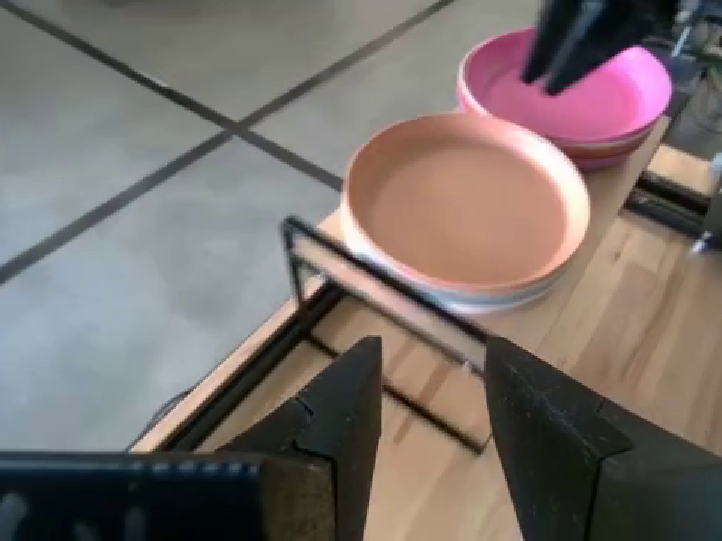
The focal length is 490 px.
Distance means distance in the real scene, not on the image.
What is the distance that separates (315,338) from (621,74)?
41.6 cm

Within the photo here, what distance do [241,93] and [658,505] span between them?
265.7 centimetres

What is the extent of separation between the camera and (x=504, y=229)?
400 mm

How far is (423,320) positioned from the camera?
0.343 m

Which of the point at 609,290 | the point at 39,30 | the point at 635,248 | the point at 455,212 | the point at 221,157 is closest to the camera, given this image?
the point at 455,212

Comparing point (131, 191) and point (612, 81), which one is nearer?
point (612, 81)

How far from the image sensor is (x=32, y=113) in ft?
7.580

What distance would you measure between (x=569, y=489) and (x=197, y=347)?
1550 mm

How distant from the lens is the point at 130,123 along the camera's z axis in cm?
227.9

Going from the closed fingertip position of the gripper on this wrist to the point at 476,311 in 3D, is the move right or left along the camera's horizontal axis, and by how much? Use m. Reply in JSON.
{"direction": "right", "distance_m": 0.064}

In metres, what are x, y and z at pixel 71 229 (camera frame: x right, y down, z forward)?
(-1.048, -0.150, 1.839)

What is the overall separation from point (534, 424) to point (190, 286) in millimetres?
1698

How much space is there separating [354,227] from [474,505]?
10.10 inches

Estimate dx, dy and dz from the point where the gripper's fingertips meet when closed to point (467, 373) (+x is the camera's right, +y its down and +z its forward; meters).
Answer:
(0.089, 0.083, 0.373)

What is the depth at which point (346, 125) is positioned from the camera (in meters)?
2.307

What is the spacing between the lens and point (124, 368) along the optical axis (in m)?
1.461

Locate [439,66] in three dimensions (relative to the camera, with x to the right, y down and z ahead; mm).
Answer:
(446, -1140, 2704)

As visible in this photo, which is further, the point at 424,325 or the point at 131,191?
the point at 131,191

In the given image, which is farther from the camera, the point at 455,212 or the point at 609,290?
the point at 609,290

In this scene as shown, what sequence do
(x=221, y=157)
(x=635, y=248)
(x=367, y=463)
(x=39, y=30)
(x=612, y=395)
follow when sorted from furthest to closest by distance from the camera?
(x=39, y=30)
(x=221, y=157)
(x=635, y=248)
(x=612, y=395)
(x=367, y=463)

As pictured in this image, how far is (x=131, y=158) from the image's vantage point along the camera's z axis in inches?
83.31

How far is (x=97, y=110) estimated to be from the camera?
92.27 inches

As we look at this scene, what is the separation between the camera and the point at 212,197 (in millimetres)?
1961

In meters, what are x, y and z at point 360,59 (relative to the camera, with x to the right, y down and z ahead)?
(0.001, -1.178, 2.726)

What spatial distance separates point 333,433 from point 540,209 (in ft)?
1.235

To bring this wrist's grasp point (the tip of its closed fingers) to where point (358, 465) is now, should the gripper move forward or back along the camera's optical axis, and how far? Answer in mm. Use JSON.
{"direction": "back", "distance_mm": 36}

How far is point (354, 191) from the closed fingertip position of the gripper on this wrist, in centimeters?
29.1
